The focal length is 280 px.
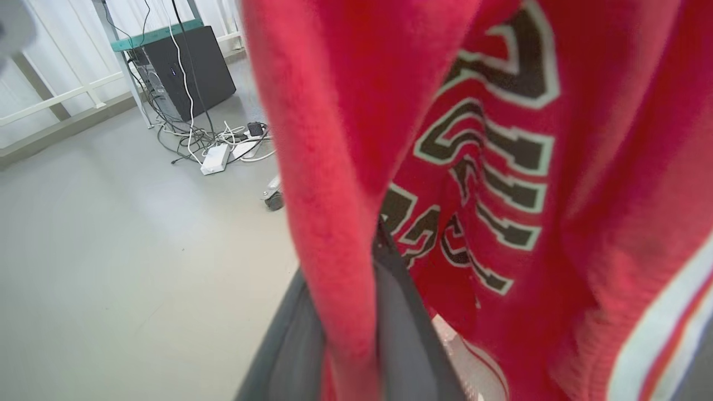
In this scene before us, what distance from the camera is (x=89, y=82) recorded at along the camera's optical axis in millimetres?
2043

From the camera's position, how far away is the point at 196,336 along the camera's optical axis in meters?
0.61

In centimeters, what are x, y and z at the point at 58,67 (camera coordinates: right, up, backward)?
(-214.9, 95.8, -183.5)

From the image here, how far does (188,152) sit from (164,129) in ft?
1.70

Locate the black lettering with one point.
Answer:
(526, 196)

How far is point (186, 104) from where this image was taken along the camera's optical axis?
1686 mm

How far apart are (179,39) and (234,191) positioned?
1.21 metres

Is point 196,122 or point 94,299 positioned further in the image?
point 196,122

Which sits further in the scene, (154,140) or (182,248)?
(154,140)

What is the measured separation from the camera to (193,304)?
0.68 m

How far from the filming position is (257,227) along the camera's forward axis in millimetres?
863

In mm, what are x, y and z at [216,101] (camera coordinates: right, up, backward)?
(-970, 693, -1897)

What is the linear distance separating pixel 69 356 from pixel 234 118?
137.3cm

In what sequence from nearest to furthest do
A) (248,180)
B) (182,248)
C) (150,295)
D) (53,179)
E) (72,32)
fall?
1. (150,295)
2. (182,248)
3. (248,180)
4. (53,179)
5. (72,32)

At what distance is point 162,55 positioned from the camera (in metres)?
1.52

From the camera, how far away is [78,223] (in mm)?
1049

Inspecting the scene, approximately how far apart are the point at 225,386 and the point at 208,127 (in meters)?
1.46

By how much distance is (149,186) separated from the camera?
3.827 feet
